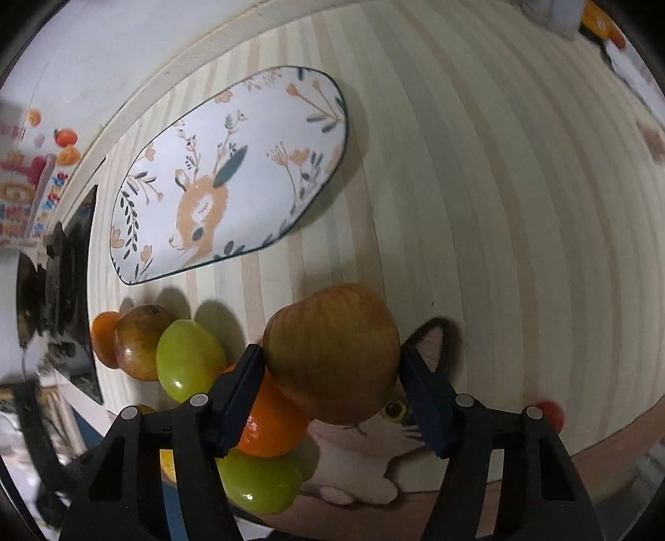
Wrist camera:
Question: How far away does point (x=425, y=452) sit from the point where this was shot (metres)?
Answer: 0.132 m from the camera.

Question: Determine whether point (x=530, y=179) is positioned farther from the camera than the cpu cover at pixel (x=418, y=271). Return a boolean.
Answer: I don't see the cpu cover anywhere in the frame.

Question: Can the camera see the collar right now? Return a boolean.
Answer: false

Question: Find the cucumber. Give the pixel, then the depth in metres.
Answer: There isn't a cucumber in this view.

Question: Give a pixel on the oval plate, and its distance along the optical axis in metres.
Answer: (x=233, y=175), 0.176 m

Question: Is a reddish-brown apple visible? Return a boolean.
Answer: true

